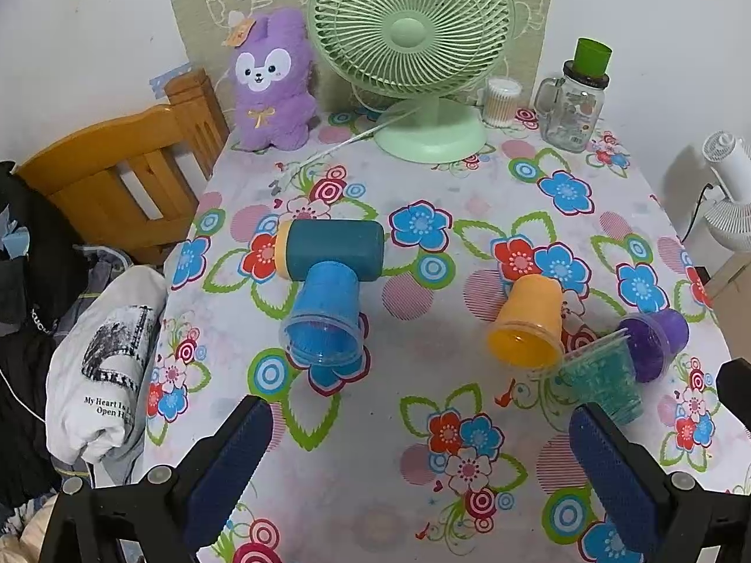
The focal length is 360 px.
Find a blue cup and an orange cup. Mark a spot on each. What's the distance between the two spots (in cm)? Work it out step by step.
Blue cup: at (328, 336), depth ≈ 34.1 cm
Orange cup: at (523, 336), depth ≈ 31.4 cm
Difference across the image ≈ 18.3 cm
Depth difference = 34.1 - 31.4 = 2.7 cm
Straight-line distance = √(difference across the image² + depth difference²) = √(18.3² + 2.7²) = 18.5 cm
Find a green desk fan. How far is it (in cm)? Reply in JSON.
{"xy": [409, 16], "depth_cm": 26.9}
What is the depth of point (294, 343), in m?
0.333
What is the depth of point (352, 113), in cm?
56.2
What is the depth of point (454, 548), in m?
0.254
